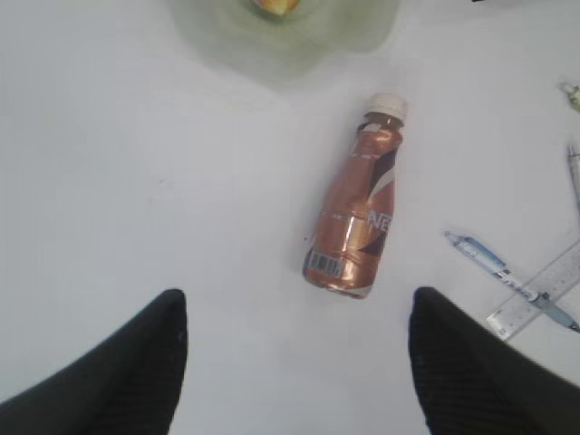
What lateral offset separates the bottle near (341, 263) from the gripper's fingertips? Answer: Approximately 1.3 inches right.
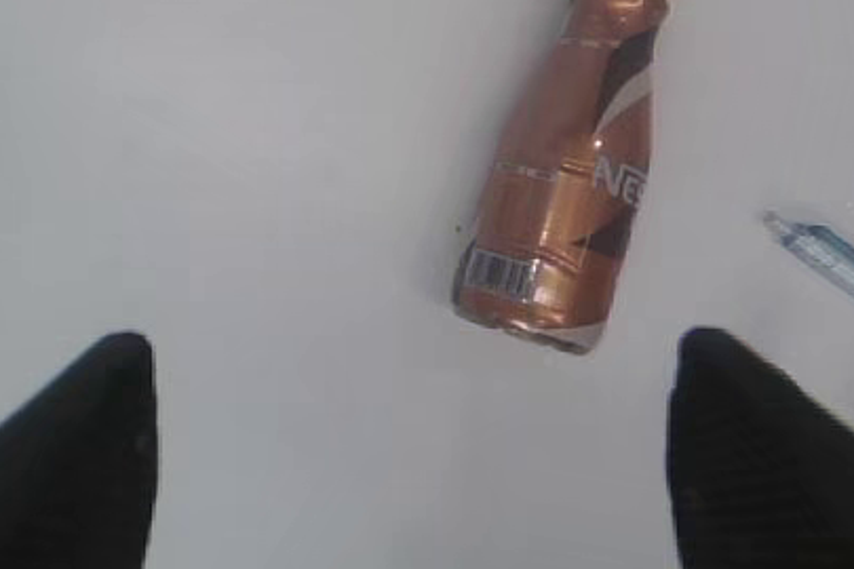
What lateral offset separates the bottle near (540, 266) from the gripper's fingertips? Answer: Approximately 1.9 inches right.
